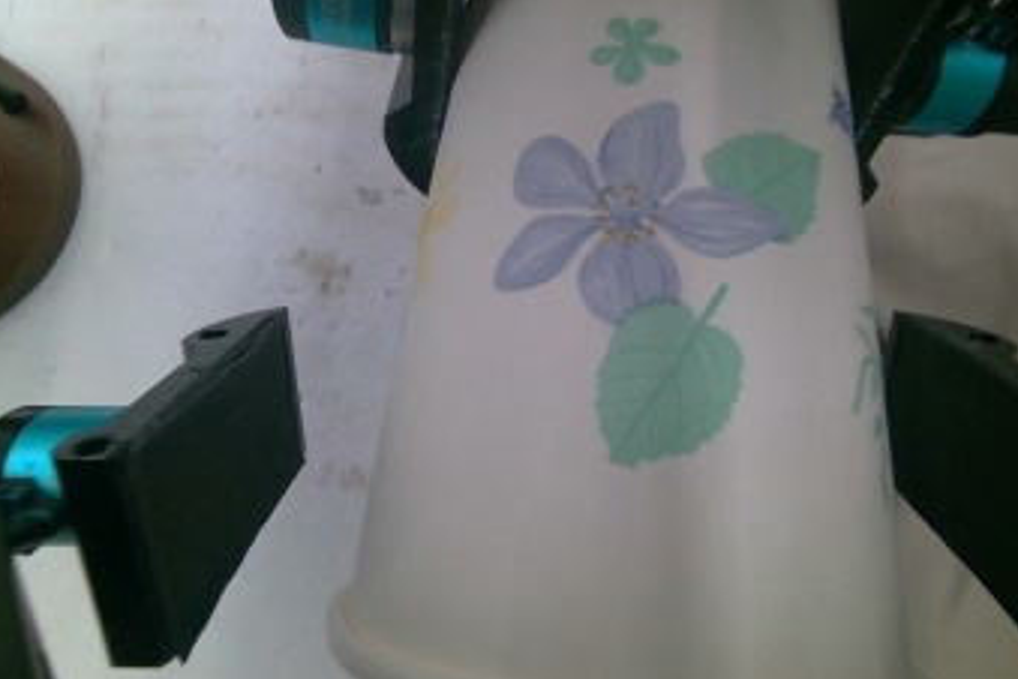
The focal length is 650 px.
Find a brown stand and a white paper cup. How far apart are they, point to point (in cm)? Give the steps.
Brown stand: at (22, 214), depth ≈ 21.2 cm
White paper cup: at (641, 392), depth ≈ 5.4 cm
Difference across the image ≈ 18.0 cm
Depth difference = 21.2 − 5.4 = 15.8 cm
Distance = √(difference across the image² + depth difference²) = √(18.0² + 15.8²) = 24.0 cm
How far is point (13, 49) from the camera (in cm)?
23.3
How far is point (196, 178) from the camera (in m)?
0.23
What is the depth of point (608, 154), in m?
0.06
